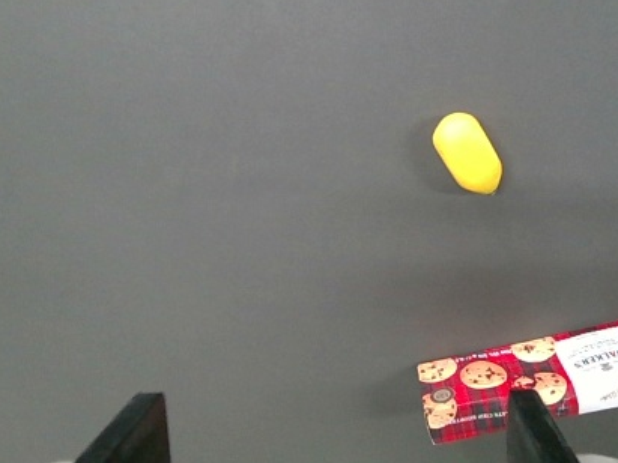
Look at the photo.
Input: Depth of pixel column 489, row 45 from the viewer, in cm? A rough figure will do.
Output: Roughly 53 cm
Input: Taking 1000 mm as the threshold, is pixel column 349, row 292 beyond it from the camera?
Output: No
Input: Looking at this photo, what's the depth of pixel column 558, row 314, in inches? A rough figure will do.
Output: Roughly 24 in
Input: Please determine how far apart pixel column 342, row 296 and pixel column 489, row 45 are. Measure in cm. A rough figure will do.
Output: Roughly 29 cm
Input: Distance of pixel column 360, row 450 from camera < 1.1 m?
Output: Yes
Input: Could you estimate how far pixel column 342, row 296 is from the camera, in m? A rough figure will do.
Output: Roughly 0.62 m
